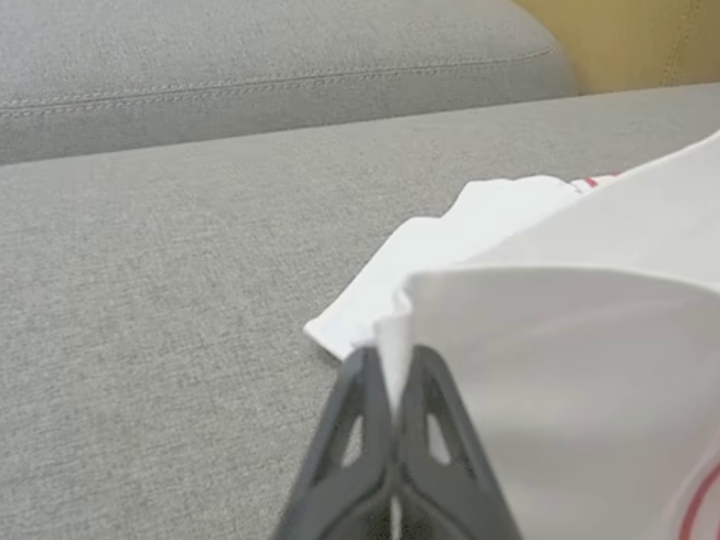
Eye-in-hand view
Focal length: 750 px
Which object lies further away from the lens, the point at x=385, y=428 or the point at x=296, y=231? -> the point at x=296, y=231
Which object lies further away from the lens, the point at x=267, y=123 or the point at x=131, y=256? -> the point at x=267, y=123
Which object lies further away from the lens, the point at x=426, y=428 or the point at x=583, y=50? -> the point at x=583, y=50
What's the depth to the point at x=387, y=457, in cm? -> about 8.2 cm
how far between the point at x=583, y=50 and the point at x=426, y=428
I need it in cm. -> about 68.6 cm
